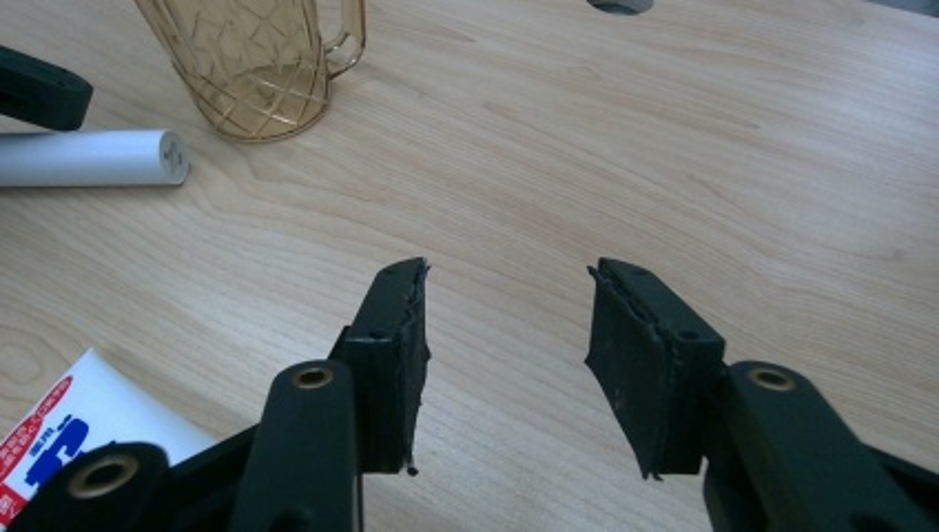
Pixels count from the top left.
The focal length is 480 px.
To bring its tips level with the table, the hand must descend 7.6 centimetres.
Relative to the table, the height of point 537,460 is 0.0 centimetres.
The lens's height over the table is 17.3 centimetres.
